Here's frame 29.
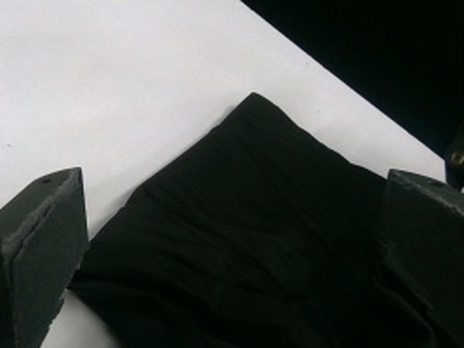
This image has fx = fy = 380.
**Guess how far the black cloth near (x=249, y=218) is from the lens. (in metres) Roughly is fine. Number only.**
0.20

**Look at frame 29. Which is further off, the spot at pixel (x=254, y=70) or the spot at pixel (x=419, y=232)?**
spot at pixel (x=254, y=70)

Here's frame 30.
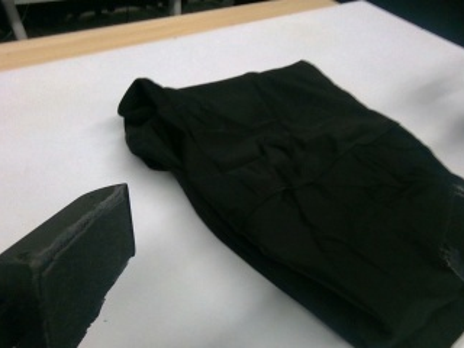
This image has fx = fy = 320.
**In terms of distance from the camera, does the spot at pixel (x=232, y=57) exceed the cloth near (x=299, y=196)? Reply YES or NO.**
YES.

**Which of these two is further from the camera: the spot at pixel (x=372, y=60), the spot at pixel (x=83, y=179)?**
spot at pixel (x=372, y=60)

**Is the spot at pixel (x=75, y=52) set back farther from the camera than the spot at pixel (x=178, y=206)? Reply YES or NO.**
YES.

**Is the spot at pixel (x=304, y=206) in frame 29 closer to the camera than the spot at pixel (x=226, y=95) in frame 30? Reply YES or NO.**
YES.

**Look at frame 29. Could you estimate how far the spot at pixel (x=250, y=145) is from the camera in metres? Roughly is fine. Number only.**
0.24

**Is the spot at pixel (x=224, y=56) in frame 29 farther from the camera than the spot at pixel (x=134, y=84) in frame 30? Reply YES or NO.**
YES.

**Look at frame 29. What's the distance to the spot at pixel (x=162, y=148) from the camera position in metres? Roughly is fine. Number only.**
0.21

